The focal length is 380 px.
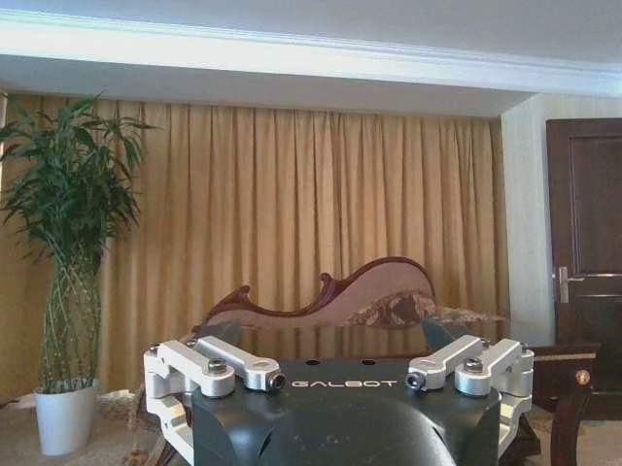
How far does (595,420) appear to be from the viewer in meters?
2.47

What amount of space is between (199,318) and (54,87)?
1.94 meters

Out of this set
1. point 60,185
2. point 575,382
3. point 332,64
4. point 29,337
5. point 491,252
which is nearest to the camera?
point 575,382

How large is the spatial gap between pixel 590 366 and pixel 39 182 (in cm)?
271.5

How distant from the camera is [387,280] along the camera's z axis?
270.3cm

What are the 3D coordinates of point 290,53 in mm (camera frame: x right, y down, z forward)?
(-145, -1182, 2444)

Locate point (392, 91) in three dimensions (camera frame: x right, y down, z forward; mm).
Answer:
(571, -1053, 2745)

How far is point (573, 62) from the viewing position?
2.77 metres

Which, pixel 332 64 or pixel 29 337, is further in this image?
pixel 29 337

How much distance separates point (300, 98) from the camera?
2.89 m

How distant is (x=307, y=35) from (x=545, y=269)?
2272mm

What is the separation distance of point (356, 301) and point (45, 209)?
6.506 ft

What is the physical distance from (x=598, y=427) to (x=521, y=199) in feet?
5.22

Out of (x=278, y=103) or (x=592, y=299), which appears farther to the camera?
(x=278, y=103)

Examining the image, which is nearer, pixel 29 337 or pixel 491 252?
pixel 29 337

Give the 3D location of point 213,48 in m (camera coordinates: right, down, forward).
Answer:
(-0.619, -1.183, 2.367)

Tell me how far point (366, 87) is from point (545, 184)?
4.711 ft

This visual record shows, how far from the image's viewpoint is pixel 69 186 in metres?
2.19

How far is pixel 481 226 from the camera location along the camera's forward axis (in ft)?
11.57

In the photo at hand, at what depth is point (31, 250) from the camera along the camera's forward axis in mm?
2858

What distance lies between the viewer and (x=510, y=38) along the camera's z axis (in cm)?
245.6

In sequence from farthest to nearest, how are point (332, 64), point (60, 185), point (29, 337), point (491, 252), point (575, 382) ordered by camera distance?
point (491, 252) > point (29, 337) > point (332, 64) > point (60, 185) > point (575, 382)

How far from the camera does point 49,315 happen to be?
219.9cm
